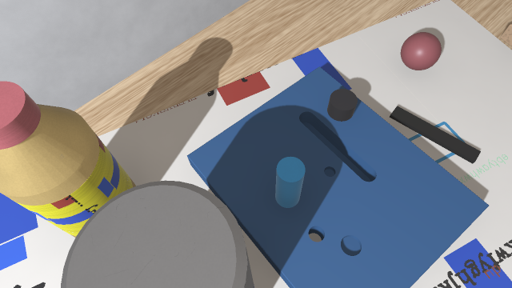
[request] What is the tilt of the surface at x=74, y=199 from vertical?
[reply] ~0 deg
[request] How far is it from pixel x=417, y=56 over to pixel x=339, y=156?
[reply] ~4 inches
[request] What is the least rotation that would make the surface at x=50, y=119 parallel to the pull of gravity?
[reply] ~31 deg
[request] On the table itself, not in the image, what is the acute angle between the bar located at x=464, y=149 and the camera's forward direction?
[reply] ~48 deg
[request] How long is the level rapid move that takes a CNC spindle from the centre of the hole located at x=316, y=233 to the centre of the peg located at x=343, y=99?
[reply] ~4 inches
